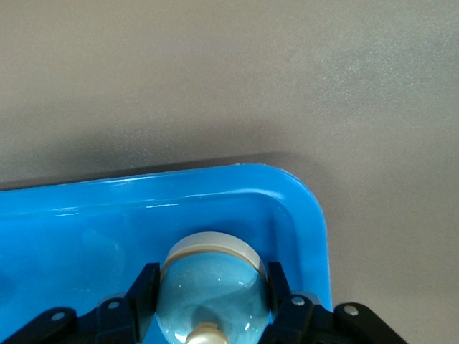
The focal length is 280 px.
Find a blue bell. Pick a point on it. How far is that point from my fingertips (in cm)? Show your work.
Where the fingertips would meet: pixel (212, 274), depth: about 16.4 cm
Blue bell: pixel (211, 287), depth: about 12.3 cm
Forward = object depth - fingertip depth = 12.3 - 16.4 = -4.1 cm
Right of the fingertips: about 0.2 cm
Down from the fingertips: about -0.9 cm
Distance = sqrt(forward^2 + right^2 + down^2) = sqrt((-4.1)^2 + 0.2^2 + (-0.9)^2) = 4.2 cm
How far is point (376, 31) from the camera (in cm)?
14.3
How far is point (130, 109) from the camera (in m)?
0.167
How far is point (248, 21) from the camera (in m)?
0.149
